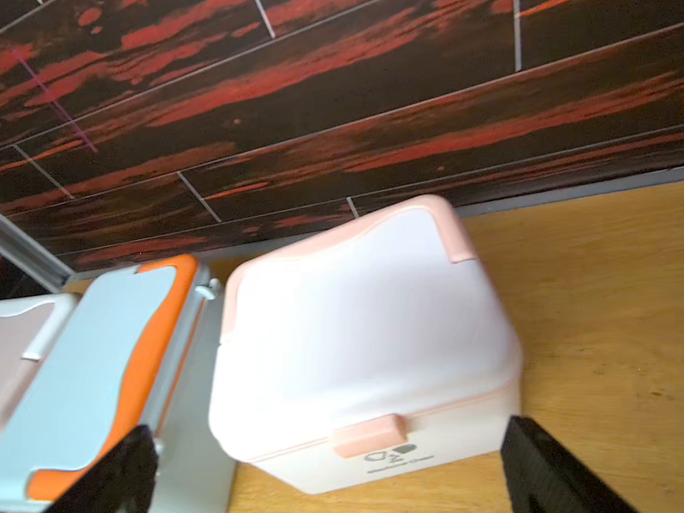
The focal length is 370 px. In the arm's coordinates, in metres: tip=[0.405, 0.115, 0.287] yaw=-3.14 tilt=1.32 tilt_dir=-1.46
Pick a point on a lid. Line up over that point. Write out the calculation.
Lid: pixel (368, 330)
Where the gripper would land: below the picture
Gap right in the picture ~ -0.016 m
Gap up in the picture ~ 0.109 m
Picture right, in the arm's axes = (cos(yaw), sin(yaw)) = (cos(-3.14), sin(-3.14)) = (-1.000, -0.002)
Picture up, in the arm's axes = (-sin(yaw), cos(yaw)) = (0.002, -1.000)
Move = gap right * picture right + gap up * picture up = -0.016 * (-1.000, -0.002) + 0.109 * (0.002, -1.000) = (0.016, -0.109) m
Goal = tip + move = (0.405, 0.115) + (0.016, -0.109) = (0.421, 0.006) m
Length of the move = sqrt(0.016**2 + (-0.109)**2) = 0.110 m
Lined up already (within 0.02 m)? 0.110 >= 0.02, so no
